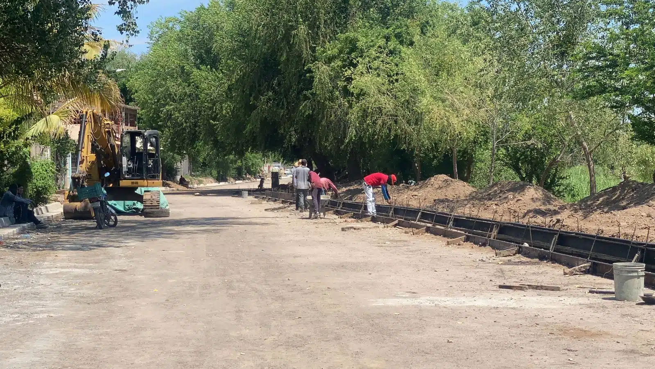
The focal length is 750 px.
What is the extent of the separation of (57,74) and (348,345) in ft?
50.8

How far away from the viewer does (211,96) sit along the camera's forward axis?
51.7 metres

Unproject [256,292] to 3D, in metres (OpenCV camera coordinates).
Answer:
(-1.00, 1.52, 10.52)

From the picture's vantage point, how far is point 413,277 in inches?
472

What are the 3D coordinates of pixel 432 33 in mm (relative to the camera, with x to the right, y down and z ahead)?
(5131, -7392, 36500)

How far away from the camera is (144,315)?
888 centimetres

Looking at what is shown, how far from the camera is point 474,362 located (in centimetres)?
659

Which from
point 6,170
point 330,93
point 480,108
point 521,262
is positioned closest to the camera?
point 521,262

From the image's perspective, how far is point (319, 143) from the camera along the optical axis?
1660 inches

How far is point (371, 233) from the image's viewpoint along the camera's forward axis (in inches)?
816

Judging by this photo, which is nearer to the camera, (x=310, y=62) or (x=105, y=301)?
(x=105, y=301)

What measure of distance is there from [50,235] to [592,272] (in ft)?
48.7

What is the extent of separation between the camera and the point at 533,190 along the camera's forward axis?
79.4ft

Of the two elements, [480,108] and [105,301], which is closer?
[105,301]

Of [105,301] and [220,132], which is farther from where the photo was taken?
[220,132]

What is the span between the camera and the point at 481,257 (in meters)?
14.7

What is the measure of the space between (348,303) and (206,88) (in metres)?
44.8

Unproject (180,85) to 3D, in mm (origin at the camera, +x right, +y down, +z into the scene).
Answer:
(-11114, -7456, 56562)

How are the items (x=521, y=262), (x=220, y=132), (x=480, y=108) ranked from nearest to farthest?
(x=521, y=262), (x=480, y=108), (x=220, y=132)

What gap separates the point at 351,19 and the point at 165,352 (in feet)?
121

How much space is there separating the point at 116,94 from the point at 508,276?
16.6m

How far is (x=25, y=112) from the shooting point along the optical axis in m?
25.8

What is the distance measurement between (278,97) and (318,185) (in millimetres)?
18195
